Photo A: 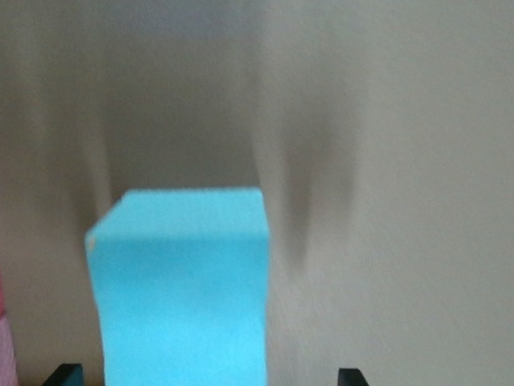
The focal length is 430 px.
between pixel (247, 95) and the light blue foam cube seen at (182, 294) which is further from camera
Pixel (247, 95)

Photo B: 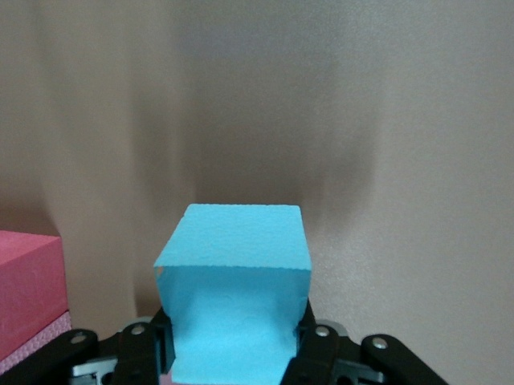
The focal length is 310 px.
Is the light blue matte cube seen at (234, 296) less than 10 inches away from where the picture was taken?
Yes

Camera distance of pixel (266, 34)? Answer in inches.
6.8 inches

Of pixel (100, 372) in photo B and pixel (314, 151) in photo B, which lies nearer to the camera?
Pixel (100, 372) in photo B

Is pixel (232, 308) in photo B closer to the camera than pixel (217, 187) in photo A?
Yes

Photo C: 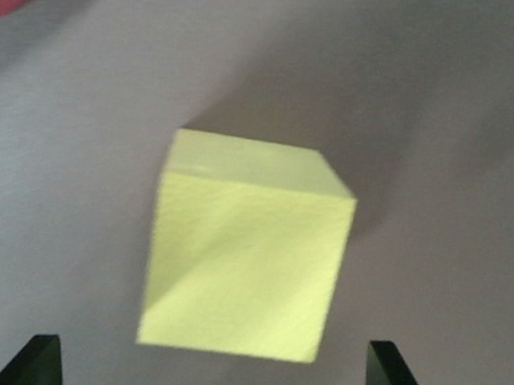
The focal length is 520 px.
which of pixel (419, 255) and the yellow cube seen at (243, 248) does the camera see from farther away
Pixel (419, 255)

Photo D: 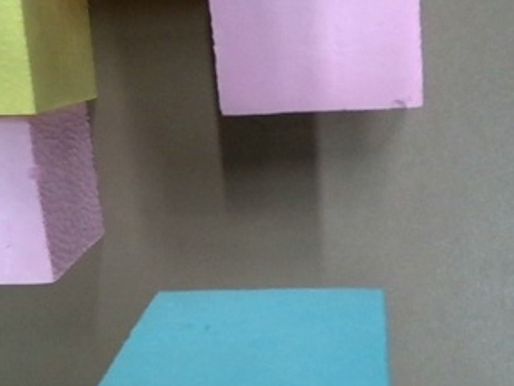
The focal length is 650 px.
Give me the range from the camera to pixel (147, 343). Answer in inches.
5.9 inches

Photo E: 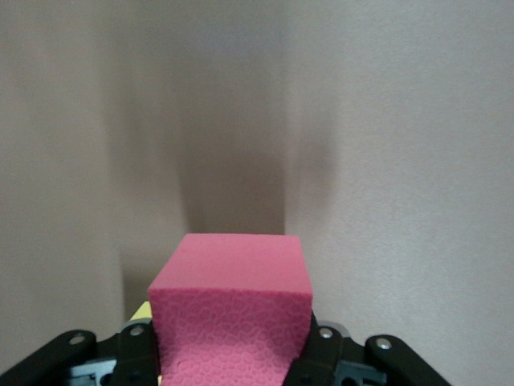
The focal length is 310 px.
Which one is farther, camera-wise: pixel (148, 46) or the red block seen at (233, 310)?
Pixel (148, 46)

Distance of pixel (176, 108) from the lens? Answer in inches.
7.7 inches

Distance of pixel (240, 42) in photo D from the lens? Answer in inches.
7.8 inches

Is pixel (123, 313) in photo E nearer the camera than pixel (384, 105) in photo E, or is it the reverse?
Pixel (384, 105) in photo E

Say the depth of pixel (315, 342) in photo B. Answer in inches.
4.3 inches

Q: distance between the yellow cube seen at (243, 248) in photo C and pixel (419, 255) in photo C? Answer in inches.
4.3 inches

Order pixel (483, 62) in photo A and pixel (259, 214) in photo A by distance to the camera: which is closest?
Pixel (259, 214) in photo A

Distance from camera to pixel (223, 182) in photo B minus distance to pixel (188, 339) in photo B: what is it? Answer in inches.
2.7 inches

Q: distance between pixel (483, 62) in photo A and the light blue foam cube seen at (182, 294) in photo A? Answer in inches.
6.0 inches

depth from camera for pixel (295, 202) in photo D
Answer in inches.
10.5 inches

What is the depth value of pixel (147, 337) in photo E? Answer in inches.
4.4 inches

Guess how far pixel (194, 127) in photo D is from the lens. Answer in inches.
10.6 inches

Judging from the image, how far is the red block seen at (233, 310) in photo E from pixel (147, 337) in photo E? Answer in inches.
1.3 inches

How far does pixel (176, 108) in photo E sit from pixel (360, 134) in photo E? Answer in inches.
4.5 inches

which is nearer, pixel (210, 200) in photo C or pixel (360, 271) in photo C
Pixel (210, 200) in photo C

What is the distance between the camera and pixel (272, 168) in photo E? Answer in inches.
7.6 inches

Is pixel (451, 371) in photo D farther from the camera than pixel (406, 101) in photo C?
Yes

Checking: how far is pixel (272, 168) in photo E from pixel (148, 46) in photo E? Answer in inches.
4.2 inches

